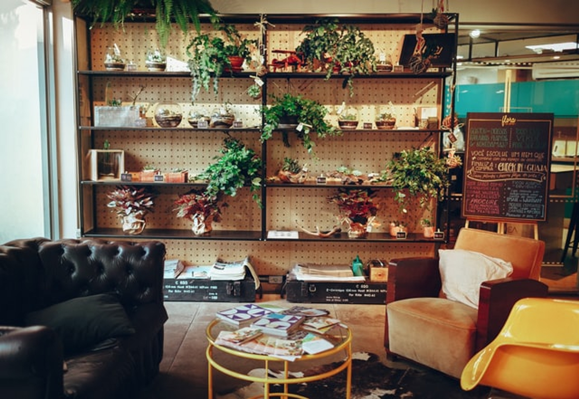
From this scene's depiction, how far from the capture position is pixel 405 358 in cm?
340

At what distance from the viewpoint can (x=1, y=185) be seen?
3.87 metres

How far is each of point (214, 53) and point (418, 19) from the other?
179 centimetres

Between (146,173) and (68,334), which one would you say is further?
(146,173)

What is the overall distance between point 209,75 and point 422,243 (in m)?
2.44

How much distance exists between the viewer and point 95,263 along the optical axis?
3037 mm

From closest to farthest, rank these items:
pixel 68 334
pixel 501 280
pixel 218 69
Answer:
pixel 68 334 → pixel 501 280 → pixel 218 69

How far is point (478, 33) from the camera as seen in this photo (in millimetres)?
4898

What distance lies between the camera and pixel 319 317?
277cm

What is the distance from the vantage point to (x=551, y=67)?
197 inches

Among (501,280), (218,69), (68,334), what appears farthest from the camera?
(218,69)

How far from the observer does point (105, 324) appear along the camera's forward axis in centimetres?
257

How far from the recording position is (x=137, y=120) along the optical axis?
4559 mm

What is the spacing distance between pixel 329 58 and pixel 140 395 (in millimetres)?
2994

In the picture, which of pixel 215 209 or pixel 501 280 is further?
pixel 215 209

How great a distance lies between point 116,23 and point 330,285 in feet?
9.31

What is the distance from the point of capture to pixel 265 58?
4.50 m

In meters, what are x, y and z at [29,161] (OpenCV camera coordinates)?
(-2.11, -0.31, 4.30)

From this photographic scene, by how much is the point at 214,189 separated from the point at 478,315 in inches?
92.6

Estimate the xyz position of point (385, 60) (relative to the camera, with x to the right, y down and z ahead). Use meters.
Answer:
(0.83, -1.20, 4.57)

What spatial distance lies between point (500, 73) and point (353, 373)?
10.9 feet

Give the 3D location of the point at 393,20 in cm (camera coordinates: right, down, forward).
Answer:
(92, -158, 468)

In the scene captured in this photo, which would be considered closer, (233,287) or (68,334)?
(68,334)
